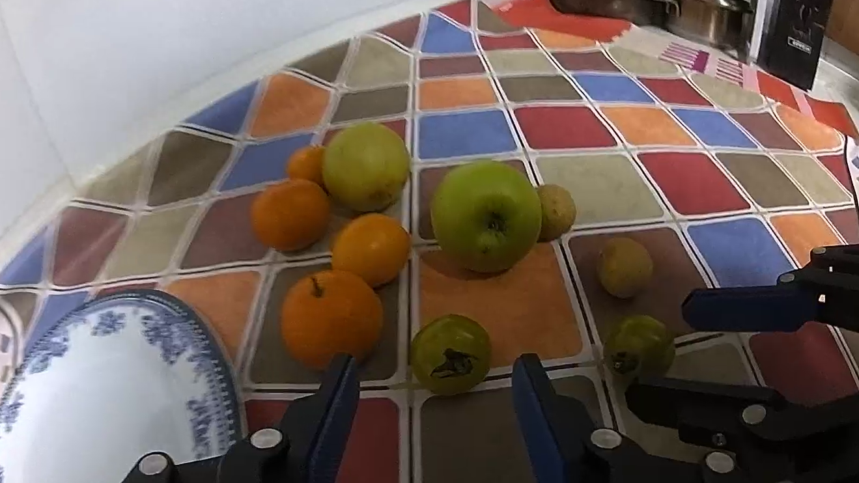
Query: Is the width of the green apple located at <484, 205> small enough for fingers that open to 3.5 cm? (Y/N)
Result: N.
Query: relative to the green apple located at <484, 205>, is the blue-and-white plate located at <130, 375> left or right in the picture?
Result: Left.
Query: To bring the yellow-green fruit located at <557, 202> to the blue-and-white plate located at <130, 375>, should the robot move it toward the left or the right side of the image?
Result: Left.
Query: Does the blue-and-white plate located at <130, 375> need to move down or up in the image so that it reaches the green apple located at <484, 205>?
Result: Up.
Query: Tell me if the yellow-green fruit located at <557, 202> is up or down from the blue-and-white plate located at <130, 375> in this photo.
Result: Up.
